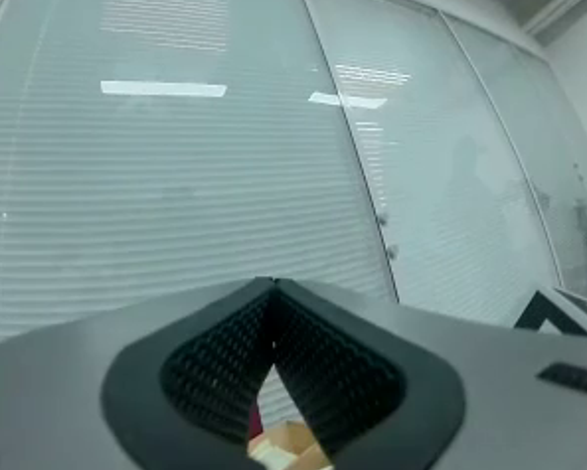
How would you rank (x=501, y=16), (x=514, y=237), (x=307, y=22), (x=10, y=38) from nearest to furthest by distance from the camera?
(x=10, y=38) → (x=307, y=22) → (x=514, y=237) → (x=501, y=16)

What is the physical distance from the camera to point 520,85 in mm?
1678

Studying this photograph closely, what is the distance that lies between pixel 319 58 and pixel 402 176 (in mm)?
495

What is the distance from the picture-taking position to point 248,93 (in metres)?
0.756

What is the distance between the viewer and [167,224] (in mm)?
625

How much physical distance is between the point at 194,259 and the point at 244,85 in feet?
1.617

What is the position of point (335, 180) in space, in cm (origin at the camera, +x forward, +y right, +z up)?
(82.4, 11.7, 14.8)

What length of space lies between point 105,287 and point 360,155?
2.458ft

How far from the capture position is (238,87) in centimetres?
74.6

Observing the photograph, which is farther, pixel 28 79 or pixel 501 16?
pixel 501 16

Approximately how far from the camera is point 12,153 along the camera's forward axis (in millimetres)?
486

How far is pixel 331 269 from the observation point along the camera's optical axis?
76.8 cm

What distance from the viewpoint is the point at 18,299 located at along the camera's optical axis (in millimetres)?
480

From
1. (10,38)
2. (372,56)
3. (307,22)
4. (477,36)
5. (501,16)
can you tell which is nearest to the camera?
(10,38)

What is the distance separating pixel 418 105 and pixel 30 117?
4.197 ft

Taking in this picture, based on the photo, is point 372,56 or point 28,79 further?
point 372,56

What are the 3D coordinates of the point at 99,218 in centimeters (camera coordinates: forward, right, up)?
(56.6, -40.5, 1.6)

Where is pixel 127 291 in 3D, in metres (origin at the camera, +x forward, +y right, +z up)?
(0.576, -0.330, -0.129)

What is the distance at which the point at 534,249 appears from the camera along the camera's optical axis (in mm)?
1229

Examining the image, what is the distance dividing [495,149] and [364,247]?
986 millimetres

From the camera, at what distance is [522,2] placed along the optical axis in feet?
7.052

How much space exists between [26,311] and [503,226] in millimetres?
1538

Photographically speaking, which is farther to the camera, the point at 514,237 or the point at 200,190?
the point at 514,237
